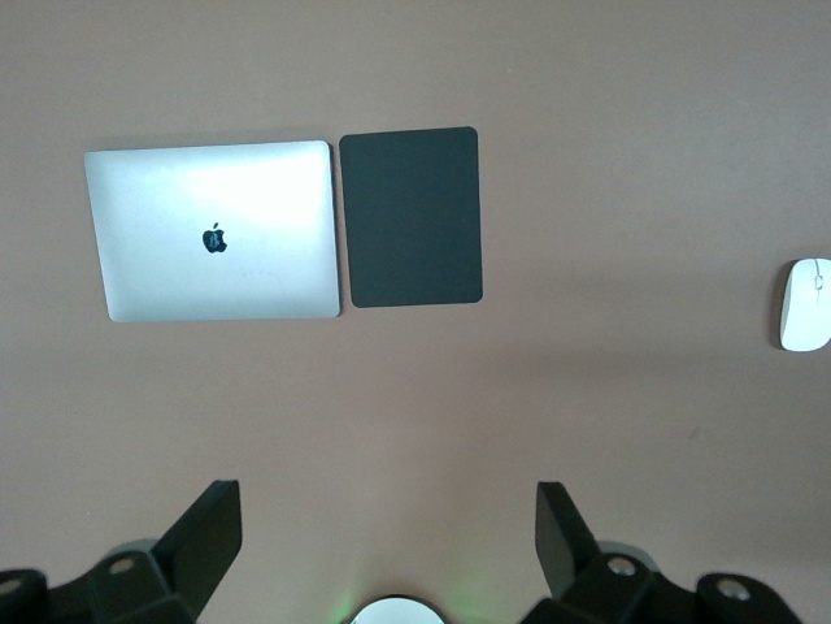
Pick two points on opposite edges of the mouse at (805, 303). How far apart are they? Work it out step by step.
True span ≈ 11.0 cm
Endpoints: (805, 259), (805, 350)
Apparent span = 350 − 259 = 91 px
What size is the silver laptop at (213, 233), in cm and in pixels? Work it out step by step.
True span ≈ 30.5 cm
Endpoints: (97, 239), (334, 228)
Apparent span = √((334 − 97)² + (239 − 228)²) = 237 px
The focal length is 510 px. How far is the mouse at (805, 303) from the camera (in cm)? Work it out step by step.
Distance = focal length × true span / apparent span = 510 × 11.0 / 91 = 61.6 cm
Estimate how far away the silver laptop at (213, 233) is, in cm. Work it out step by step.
Distance = focal length × true span / apparent span = 510 × 30.5 / 237 = 65.6 cm
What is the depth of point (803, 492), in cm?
65.8
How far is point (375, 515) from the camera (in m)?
0.694
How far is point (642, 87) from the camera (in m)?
0.568
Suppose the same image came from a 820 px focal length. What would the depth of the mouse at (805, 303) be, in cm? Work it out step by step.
Distance = focal length × true span / apparent span = 820 × 11.0 / 91 = 99.1 cm
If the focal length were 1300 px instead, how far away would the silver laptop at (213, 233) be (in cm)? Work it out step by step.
Distance = focal length × true span / apparent span = 1300 × 30.5 / 237 = 167.3 cm
